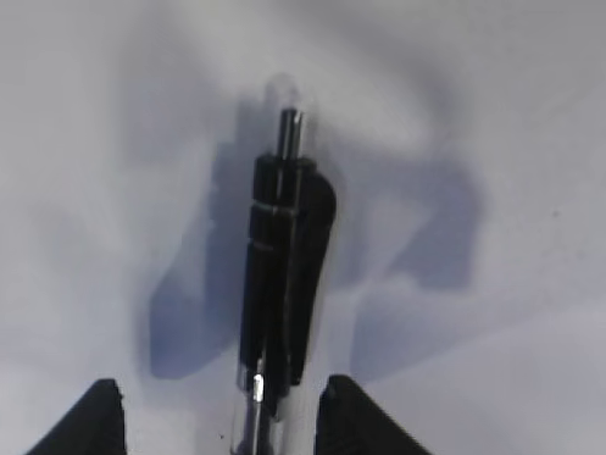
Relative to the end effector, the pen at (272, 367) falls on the right.
